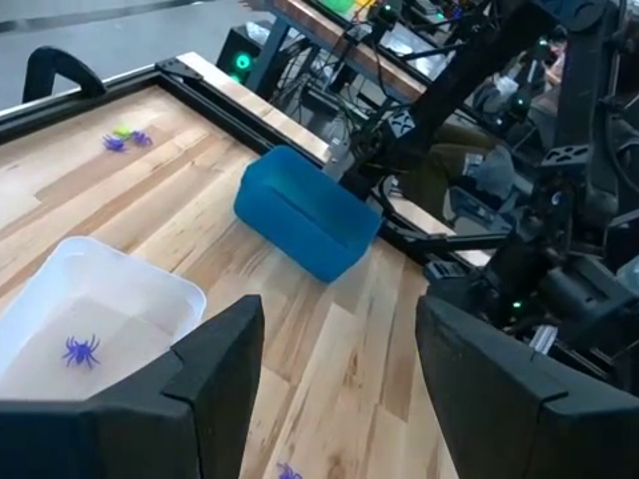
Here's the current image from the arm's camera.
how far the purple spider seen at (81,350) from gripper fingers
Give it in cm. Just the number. 32.4
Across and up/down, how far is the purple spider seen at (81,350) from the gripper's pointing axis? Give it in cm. 19.7 left; 15.1 down
